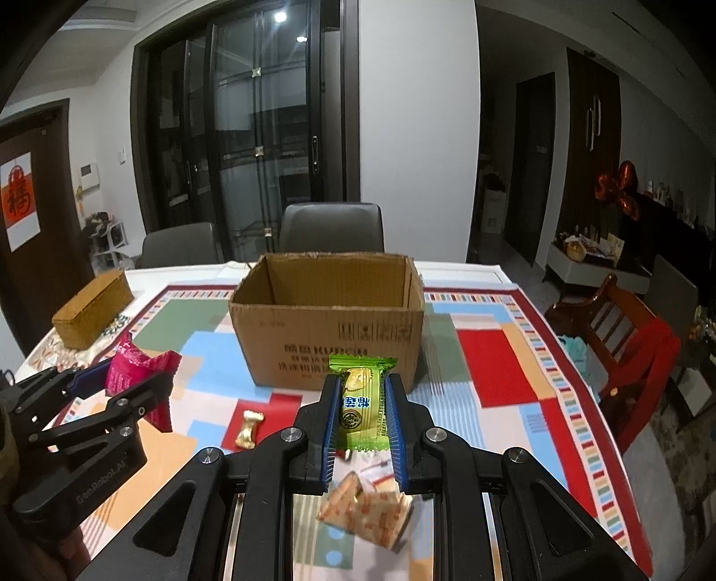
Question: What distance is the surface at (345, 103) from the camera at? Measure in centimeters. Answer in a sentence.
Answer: In camera coordinates, the surface at (345, 103) has a depth of 106.6 cm.

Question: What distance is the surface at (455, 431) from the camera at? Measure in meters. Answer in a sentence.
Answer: Relative to the camera, the surface at (455, 431) sits at a depth of 0.320 m.

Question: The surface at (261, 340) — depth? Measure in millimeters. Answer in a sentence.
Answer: The surface at (261, 340) appears at a camera distance of 326 mm.

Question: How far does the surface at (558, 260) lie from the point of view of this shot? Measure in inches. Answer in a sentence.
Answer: The camera sees the surface at (558, 260) at a depth of 74.7 in.

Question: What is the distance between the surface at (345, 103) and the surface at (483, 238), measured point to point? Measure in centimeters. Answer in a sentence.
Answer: The surface at (345, 103) and the surface at (483, 238) are 261.3 cm apart.

